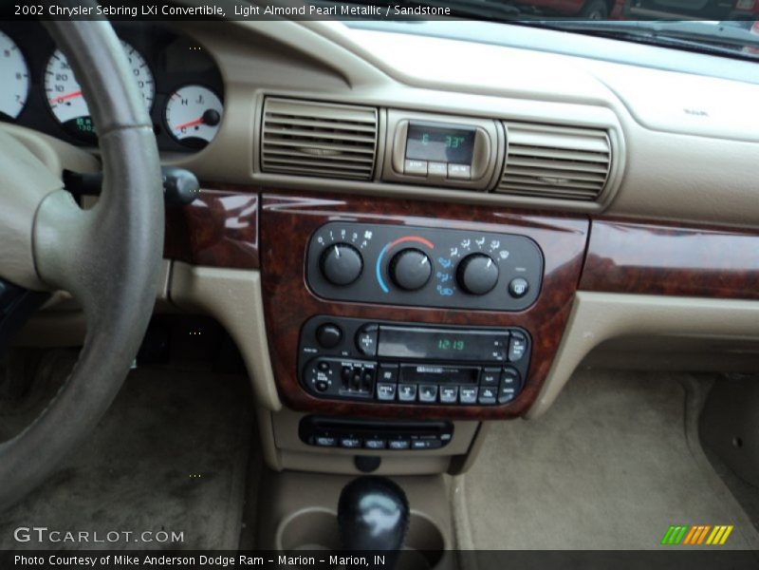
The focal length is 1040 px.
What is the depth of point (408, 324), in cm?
96.7
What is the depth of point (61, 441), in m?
0.733
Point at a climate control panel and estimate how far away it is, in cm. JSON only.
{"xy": [424, 267], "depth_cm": 93.9}
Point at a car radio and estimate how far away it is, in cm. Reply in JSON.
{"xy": [412, 363], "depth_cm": 98.0}
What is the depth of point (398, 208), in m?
0.945
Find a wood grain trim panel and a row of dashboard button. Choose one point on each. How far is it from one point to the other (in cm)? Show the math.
Wood grain trim panel: at (303, 304), depth ≈ 96.1 cm
Row of dashboard button: at (449, 393), depth ≈ 99.1 cm
Offset across the image ≈ 16.1 cm
Depth offset = 99.1 - 96.1 = 3.0 cm
Straight-line distance = √(offset across the image² + depth offset²) = √(16.1² + 3.0²) = 16.4 cm
